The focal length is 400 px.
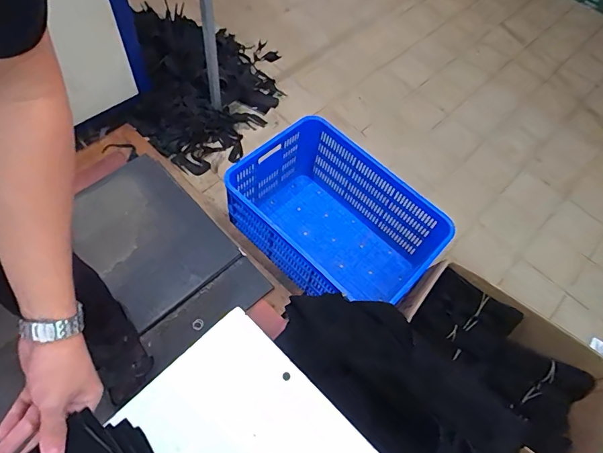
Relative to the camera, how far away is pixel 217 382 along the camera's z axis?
0.52m

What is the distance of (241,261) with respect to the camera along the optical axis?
1267mm

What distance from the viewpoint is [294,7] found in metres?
2.28

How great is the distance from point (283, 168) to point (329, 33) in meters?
1.09

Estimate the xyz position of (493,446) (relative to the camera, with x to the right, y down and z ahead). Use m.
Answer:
(0.351, 0.403, 0.739)

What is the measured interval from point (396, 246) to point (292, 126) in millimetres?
560

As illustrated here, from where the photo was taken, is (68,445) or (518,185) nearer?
(68,445)

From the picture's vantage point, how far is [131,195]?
1.32m

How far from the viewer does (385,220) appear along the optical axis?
140.8 centimetres

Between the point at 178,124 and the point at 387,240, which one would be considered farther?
the point at 178,124

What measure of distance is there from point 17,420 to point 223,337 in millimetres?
239

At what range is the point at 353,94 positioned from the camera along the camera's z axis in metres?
1.86

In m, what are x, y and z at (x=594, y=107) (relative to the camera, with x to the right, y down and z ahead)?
(1.318, -0.533, 1.814)

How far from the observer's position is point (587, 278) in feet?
4.67

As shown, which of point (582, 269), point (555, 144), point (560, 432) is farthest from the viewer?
point (555, 144)

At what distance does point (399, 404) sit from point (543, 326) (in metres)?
0.64

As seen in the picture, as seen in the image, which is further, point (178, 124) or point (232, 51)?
point (232, 51)

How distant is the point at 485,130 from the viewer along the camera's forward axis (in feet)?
5.43

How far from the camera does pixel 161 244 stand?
4.049 ft

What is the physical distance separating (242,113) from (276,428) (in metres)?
1.51

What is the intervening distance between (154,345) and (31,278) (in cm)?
80.8

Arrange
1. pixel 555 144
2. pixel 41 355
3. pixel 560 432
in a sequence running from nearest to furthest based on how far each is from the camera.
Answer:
pixel 41 355
pixel 560 432
pixel 555 144

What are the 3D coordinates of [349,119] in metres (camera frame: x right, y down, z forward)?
(0.216, -0.483, 1.818)
